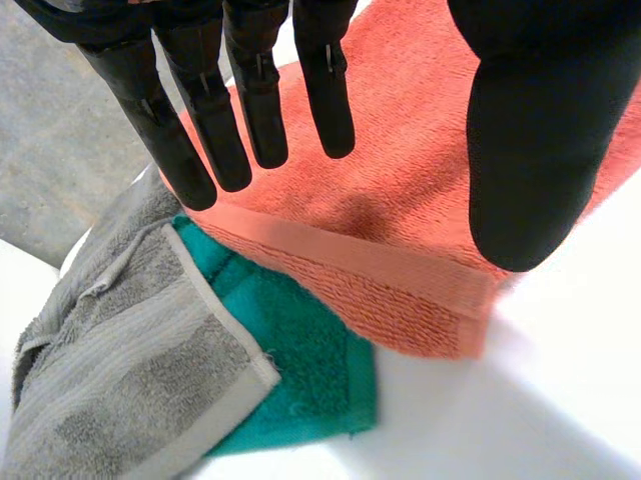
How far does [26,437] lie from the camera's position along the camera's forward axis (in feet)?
0.722

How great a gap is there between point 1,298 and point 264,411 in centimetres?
44.4

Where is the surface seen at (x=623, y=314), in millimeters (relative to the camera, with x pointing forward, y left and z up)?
(143, -111, -26)

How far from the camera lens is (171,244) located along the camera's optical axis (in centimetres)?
26.8

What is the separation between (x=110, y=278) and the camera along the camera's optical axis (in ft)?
0.826

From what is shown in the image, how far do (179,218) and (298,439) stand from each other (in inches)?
7.28

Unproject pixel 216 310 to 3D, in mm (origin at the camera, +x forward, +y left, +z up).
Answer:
(227, 61, -39)

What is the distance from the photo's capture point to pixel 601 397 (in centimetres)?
13.4

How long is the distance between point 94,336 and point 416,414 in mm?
191

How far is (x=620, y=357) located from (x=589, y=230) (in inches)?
2.09

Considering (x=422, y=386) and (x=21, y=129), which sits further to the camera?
(x=21, y=129)

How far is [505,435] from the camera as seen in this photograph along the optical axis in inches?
5.70

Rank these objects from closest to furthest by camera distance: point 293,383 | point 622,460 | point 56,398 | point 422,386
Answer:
point 622,460 < point 422,386 < point 293,383 < point 56,398

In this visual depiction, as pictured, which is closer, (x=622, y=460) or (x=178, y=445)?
(x=622, y=460)

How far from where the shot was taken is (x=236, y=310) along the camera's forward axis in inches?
8.87

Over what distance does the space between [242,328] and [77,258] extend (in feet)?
0.653

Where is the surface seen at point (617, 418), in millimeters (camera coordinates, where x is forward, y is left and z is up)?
(129, -98, -58)

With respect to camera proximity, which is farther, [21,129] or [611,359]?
[21,129]

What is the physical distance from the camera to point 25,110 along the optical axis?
0.507 m

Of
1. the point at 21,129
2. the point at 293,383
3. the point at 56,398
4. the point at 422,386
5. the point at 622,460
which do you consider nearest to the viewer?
the point at 622,460

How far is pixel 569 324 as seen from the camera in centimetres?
15.0

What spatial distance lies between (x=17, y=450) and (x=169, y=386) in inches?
3.81

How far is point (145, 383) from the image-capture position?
0.701 feet
